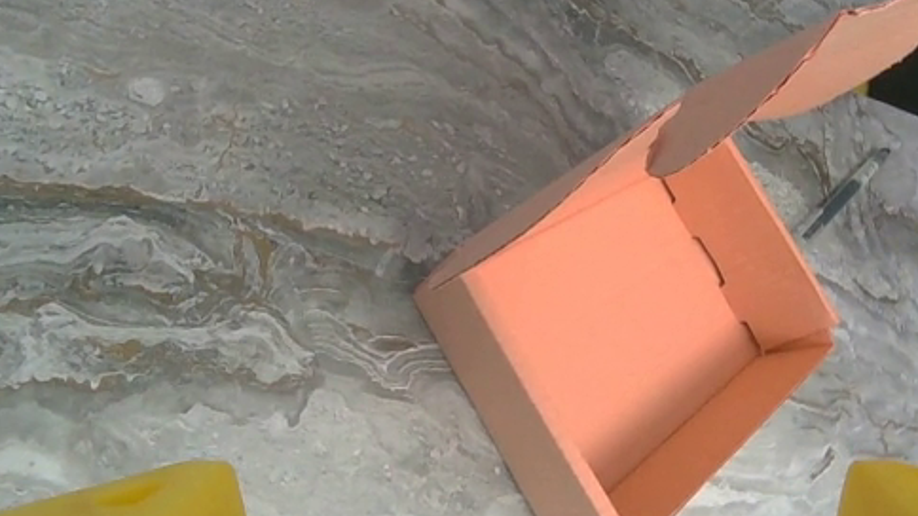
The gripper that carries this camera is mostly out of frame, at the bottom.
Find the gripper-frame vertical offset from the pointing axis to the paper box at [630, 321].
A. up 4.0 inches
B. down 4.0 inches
B
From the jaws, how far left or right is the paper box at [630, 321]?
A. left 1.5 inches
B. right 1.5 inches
B
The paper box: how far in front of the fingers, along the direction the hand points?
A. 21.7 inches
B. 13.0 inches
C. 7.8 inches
C
